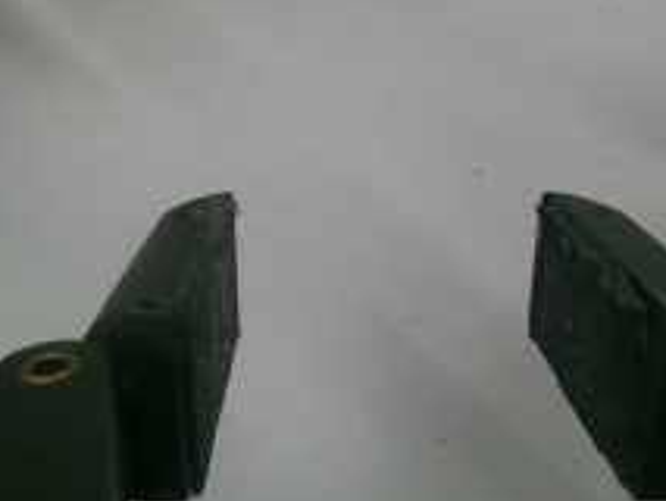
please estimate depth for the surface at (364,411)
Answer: 15.5 cm
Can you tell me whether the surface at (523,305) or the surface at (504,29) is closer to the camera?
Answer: the surface at (523,305)
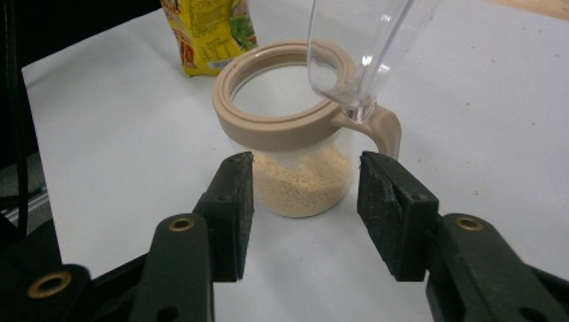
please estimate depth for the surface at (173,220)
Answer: 7.1 cm
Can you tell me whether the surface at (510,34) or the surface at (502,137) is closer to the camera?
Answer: the surface at (502,137)
